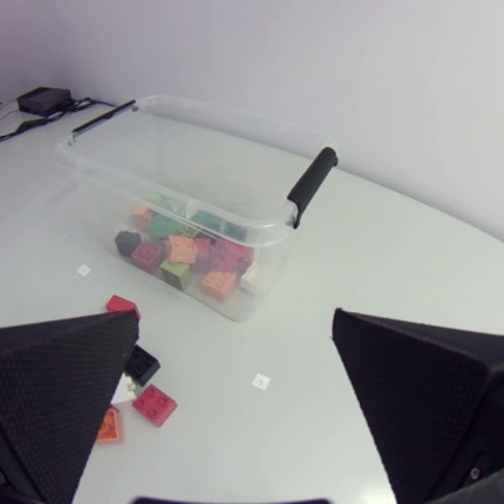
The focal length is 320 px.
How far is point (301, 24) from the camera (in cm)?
48.8
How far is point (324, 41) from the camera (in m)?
0.49
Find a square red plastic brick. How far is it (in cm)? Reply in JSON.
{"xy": [154, 403], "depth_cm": 26.9}
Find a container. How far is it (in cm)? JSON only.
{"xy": [200, 174], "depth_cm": 45.0}
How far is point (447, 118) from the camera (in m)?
0.45
